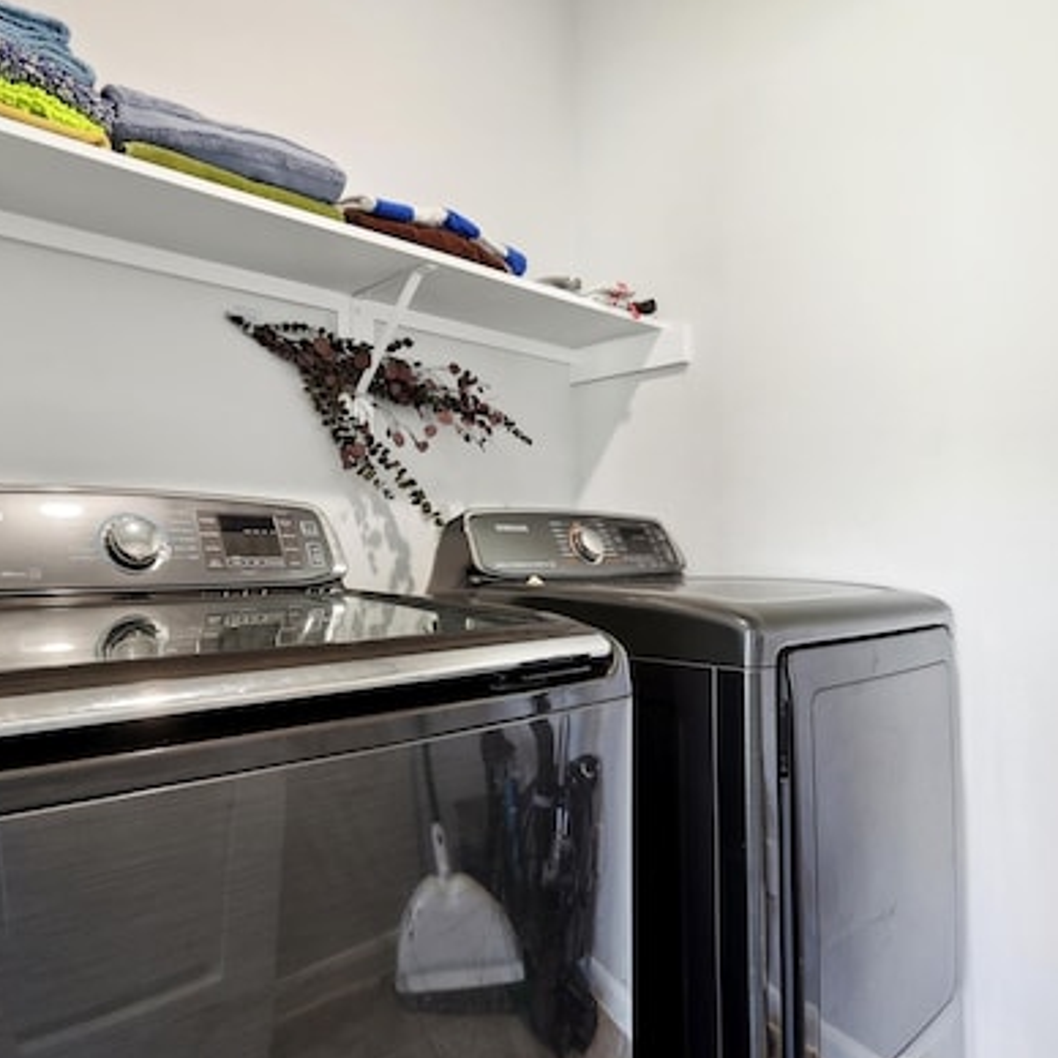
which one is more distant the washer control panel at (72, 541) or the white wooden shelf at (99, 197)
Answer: The white wooden shelf.
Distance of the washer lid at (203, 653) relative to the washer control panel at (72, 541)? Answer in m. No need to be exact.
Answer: Approximately 0.42m.
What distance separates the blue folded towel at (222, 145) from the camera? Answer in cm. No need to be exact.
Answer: Approximately 130cm.
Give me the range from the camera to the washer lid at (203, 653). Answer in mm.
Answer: Approximately 771mm.
